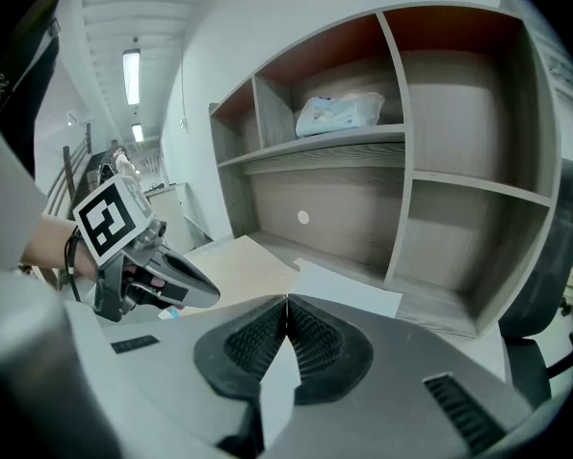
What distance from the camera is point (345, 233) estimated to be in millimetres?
426

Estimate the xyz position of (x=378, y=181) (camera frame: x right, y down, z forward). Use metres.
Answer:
(0.222, -0.113, 0.304)

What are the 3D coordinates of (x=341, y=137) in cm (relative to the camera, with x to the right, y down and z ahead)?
(9.2, -15.3, 20.9)

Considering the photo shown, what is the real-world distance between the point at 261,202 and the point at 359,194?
0.43 meters

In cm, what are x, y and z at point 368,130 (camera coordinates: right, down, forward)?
(12.4, -14.8, 17.6)

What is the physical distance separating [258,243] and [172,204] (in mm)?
1366

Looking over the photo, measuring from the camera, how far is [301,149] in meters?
0.36

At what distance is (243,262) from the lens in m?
0.47

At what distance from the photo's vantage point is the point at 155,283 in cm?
12.1

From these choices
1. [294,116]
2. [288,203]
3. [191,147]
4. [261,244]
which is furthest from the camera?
[191,147]

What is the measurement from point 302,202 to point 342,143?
249 millimetres

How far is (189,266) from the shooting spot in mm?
191

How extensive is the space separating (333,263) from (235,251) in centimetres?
34.6

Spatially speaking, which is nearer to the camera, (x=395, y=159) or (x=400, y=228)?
(x=400, y=228)

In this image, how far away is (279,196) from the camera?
0.56m

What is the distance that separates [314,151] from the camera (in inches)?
14.48

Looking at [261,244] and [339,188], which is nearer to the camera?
[339,188]

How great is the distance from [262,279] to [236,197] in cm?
40.8

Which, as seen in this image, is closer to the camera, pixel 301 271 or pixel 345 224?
pixel 301 271

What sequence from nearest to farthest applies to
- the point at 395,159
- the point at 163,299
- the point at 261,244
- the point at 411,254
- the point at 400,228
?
the point at 163,299 → the point at 400,228 → the point at 395,159 → the point at 411,254 → the point at 261,244

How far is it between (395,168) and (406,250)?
0.21 meters

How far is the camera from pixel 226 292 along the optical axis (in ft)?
1.20

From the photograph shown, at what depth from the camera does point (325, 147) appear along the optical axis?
0.33 meters
